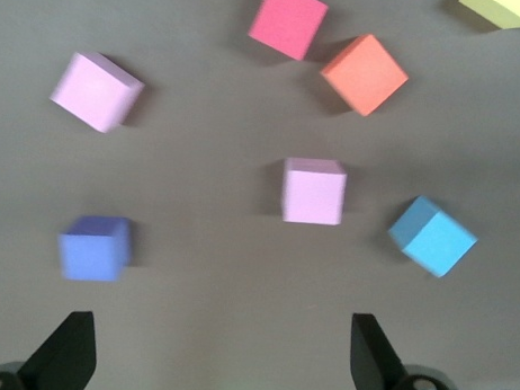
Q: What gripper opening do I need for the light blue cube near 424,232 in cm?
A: 7.9 cm.
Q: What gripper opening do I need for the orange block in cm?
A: 6.3 cm.
